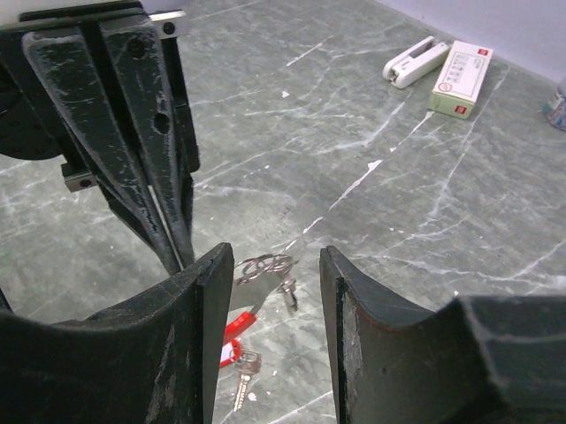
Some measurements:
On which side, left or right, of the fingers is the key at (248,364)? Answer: Left
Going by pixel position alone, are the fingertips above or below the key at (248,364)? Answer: Above
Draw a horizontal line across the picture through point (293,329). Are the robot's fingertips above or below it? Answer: Above
